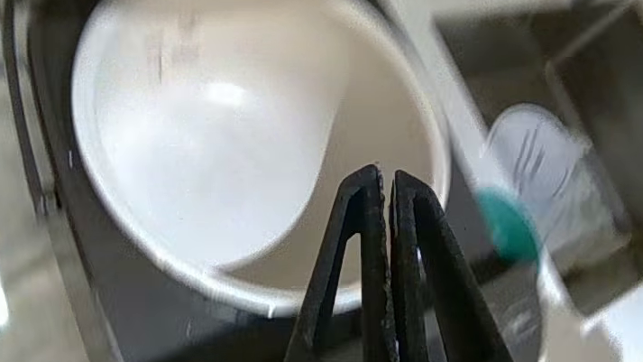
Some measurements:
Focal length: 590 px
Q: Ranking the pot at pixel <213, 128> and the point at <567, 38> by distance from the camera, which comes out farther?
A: point at <567, 38>
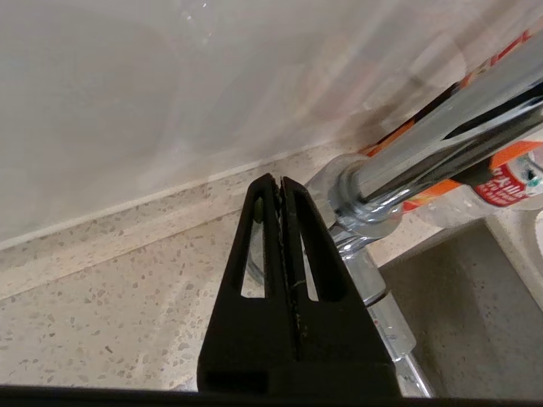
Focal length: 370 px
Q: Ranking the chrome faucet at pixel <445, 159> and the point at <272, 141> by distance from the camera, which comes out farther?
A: point at <272, 141>
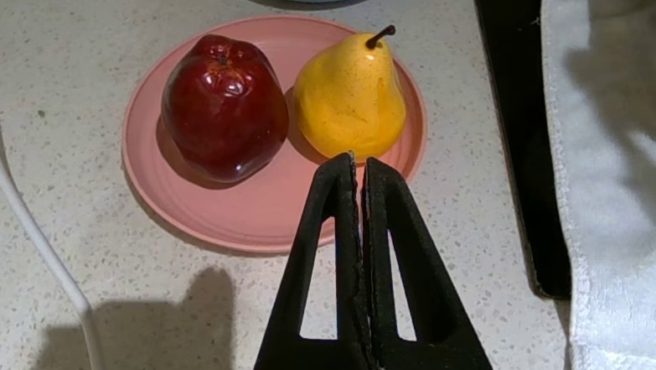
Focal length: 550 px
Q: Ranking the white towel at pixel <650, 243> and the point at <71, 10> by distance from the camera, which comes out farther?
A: point at <71, 10>
